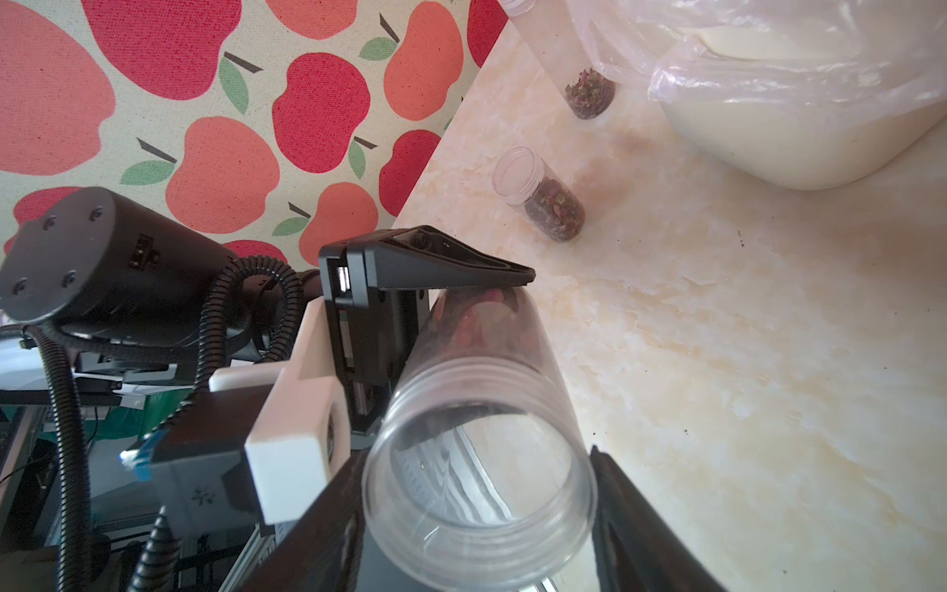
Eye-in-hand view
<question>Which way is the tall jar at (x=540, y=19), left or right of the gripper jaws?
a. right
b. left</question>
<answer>a.</answer>
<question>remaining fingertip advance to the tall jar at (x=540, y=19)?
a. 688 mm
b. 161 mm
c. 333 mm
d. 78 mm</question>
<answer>c.</answer>
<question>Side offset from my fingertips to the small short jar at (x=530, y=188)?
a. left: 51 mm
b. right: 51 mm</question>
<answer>b.</answer>
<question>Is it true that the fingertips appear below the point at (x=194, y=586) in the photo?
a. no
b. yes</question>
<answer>a.</answer>
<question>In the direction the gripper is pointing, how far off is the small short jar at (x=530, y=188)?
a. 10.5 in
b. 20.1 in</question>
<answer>a.</answer>
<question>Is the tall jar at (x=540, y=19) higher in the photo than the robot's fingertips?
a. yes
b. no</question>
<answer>a.</answer>
